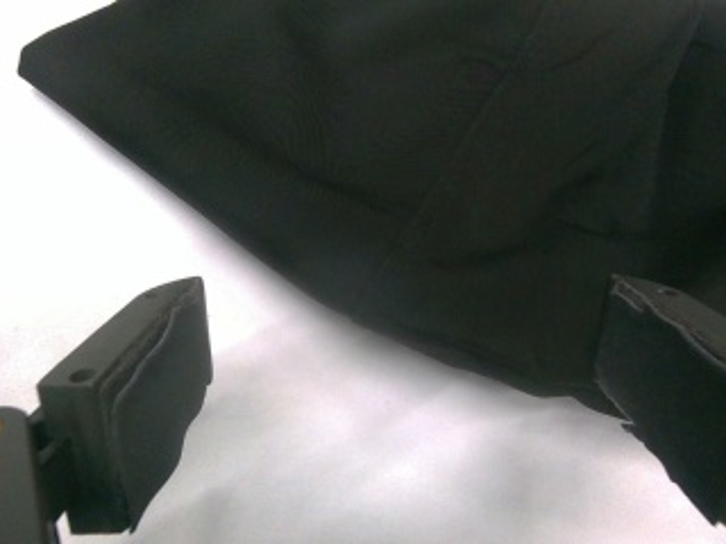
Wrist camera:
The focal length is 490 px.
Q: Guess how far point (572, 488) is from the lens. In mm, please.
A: 117 mm
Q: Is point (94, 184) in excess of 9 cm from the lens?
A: Yes
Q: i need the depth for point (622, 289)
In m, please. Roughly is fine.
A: 0.08 m
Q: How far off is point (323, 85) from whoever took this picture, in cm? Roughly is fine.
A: 15 cm
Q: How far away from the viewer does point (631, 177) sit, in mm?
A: 160 mm
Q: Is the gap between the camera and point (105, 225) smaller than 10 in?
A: Yes
